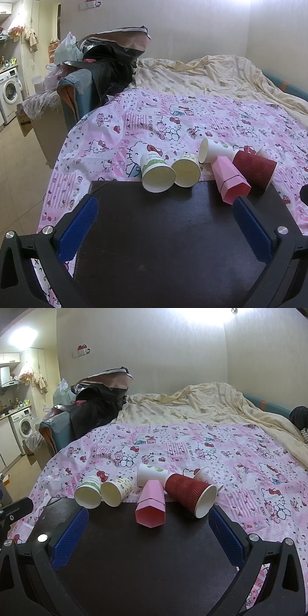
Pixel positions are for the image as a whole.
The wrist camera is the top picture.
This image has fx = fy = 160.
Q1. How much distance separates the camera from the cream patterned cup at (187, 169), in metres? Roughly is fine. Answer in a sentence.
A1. The cream patterned cup at (187, 169) appears at a camera distance of 0.34 metres.

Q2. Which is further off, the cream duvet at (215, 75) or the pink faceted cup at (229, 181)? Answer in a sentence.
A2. Between the pink faceted cup at (229, 181) and the cream duvet at (215, 75), the one that lies farther from the camera is the cream duvet.

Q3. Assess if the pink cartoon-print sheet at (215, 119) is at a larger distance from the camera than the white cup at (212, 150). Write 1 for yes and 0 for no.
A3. 1

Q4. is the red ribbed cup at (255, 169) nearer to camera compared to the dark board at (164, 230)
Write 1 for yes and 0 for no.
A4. 0

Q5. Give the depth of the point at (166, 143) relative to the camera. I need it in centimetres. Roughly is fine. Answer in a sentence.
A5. The estimated depth of the point at (166, 143) from the camera is 50 centimetres.

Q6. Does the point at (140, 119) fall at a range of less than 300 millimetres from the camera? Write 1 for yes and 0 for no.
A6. 0

